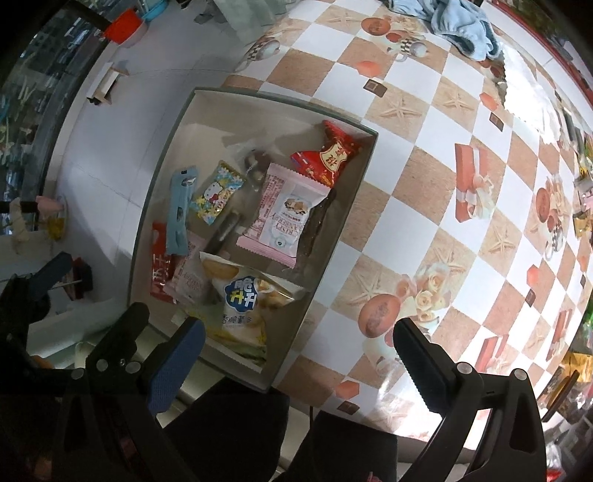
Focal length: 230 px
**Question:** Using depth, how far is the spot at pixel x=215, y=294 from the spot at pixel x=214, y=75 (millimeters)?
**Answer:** The estimated distance from the spot at pixel x=214, y=75 to the spot at pixel x=215, y=294 is 1091 millimeters.

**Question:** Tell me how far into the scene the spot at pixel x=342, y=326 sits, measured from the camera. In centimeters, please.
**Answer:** The camera is separated from the spot at pixel x=342, y=326 by 23.4 centimeters.

